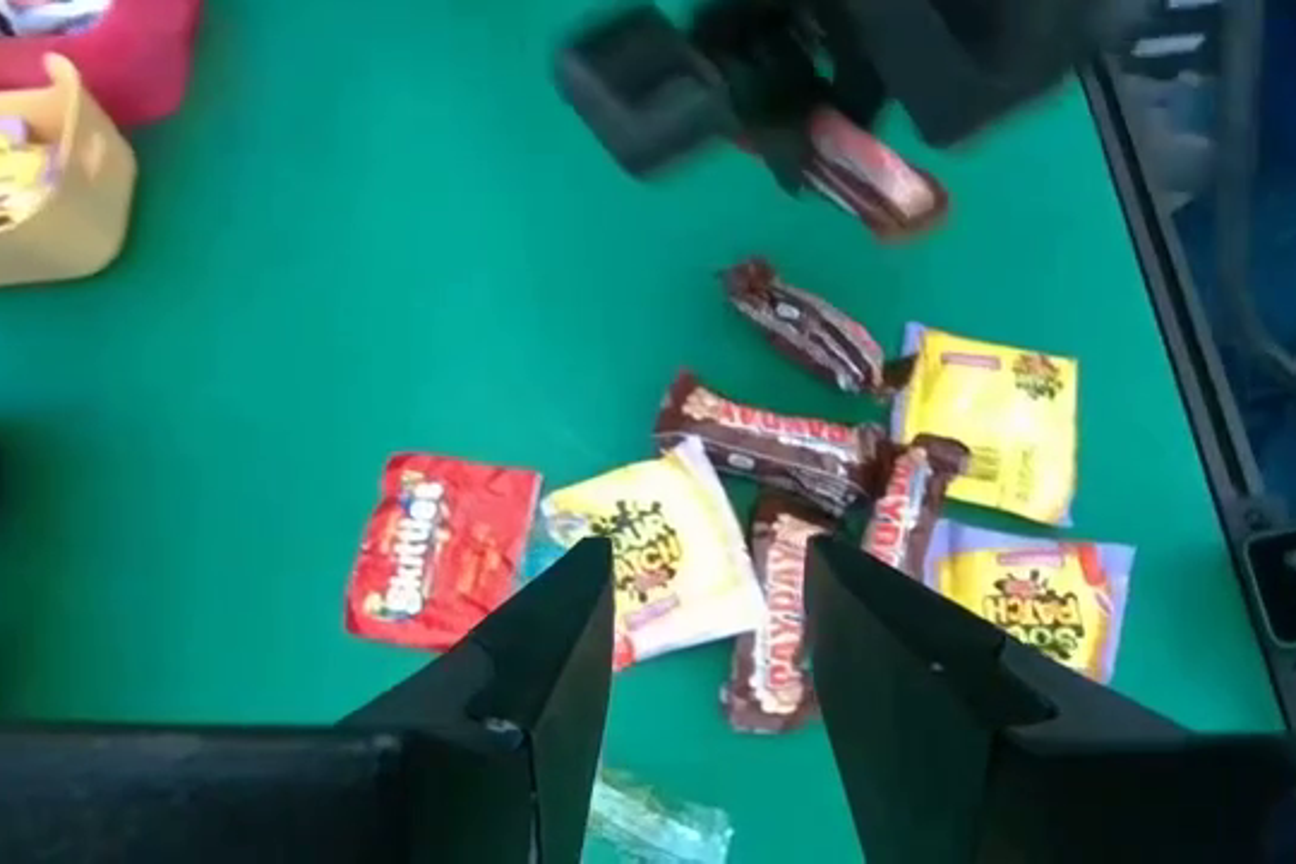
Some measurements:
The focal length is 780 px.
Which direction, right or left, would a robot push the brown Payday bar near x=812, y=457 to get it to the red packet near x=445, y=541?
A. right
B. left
B. left
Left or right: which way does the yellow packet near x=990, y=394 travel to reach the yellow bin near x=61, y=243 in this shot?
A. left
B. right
A. left
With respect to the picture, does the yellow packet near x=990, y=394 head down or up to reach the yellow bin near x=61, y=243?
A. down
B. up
B. up
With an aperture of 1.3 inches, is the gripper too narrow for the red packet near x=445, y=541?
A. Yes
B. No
A. Yes
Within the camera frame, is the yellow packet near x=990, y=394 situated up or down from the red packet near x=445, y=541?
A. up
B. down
A. up
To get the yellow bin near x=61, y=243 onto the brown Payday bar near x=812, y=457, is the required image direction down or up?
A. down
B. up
A. down
